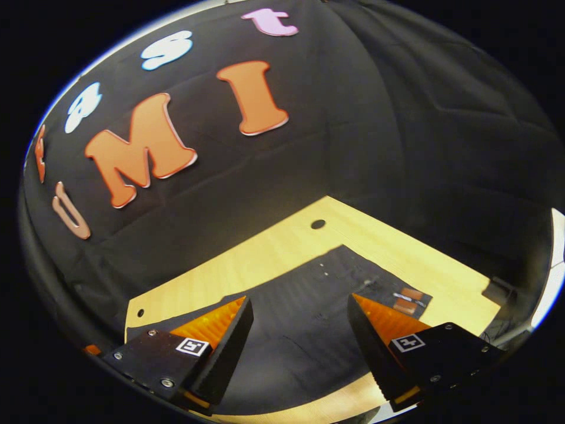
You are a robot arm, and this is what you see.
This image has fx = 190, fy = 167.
<question>Can you measure the wide bare stretch located at (x=245, y=253) to the jeans located at (x=304, y=306)?</question>
<answer>31 cm</answer>
<question>How much extra depth does the wide bare stretch located at (x=245, y=253) have over pixel (x=435, y=278)?</question>
<answer>32 cm</answer>
<question>Between the jeans located at (x=304, y=306) and pixel (x=306, y=274), which is at greater depth?</question>
<answer>Pixel (x=306, y=274)</answer>
<question>Give me the direct distance from pixel (x=420, y=315) to pixel (x=173, y=301).</question>
<answer>72 cm</answer>
<question>I need to know which of pixel (x=173, y=301) and pixel (x=407, y=196) is farther from the camera.</question>
<answer>Pixel (x=407, y=196)</answer>
